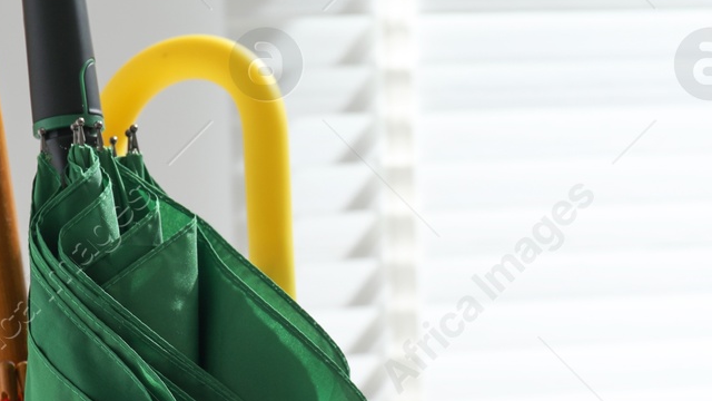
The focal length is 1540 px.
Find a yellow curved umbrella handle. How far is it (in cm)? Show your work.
Position in the image: (254, 130)
Edge pixels: (159, 43), (296, 293)
Size in pixels = sqrt((296 - 159)^2 + (293 - 43)^2) = 285 px
True size ≈ 11.9 cm
Depth = focal length * true size / size in pixels = 1540 * 11.9 / 285 = 64.3 cm
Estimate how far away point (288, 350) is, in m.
0.576
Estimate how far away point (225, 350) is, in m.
0.578
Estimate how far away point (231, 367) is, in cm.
57.7
